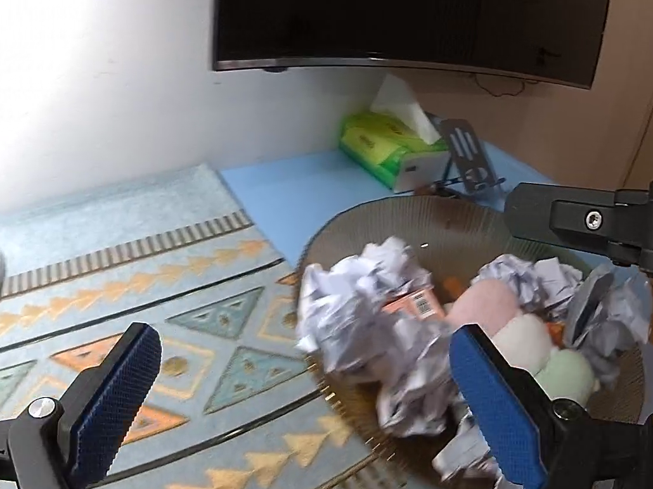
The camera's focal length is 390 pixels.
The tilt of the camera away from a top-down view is 52 degrees.
